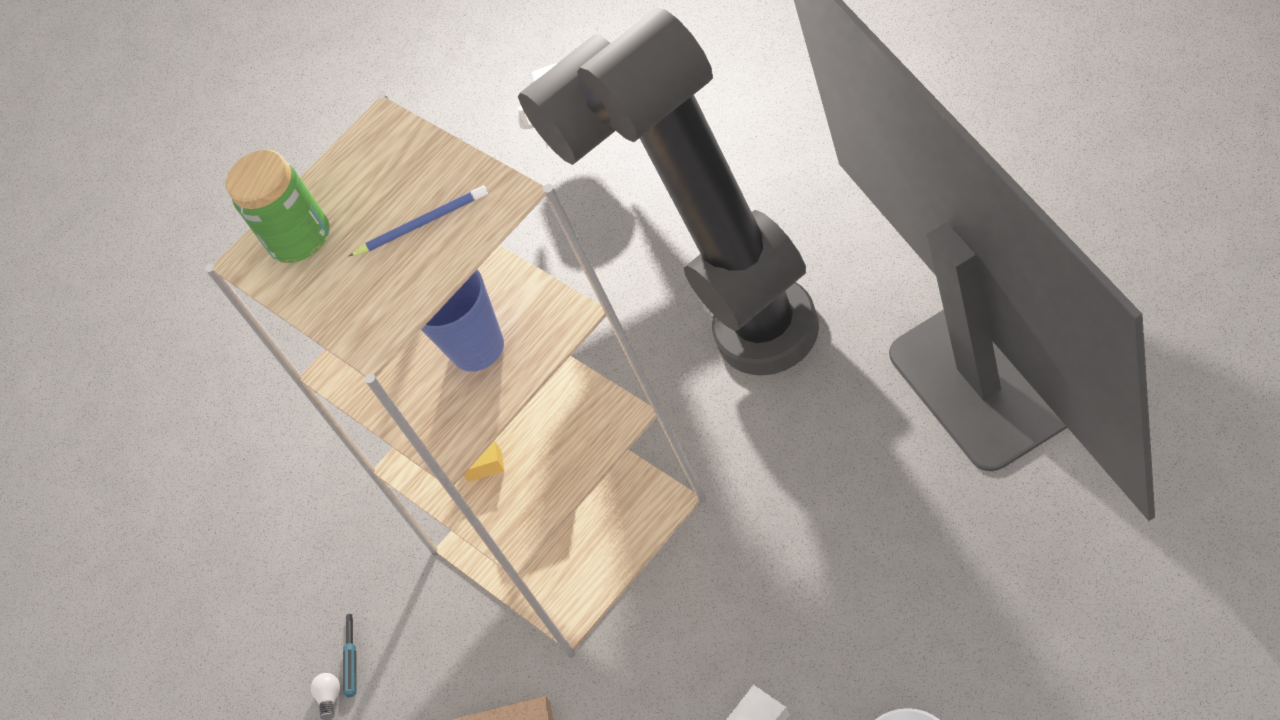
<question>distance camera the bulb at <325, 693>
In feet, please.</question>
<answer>6.8 ft</answer>
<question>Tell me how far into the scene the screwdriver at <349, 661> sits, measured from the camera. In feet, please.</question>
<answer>6.9 ft</answer>
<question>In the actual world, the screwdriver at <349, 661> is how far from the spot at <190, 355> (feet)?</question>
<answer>1.9 ft</answer>
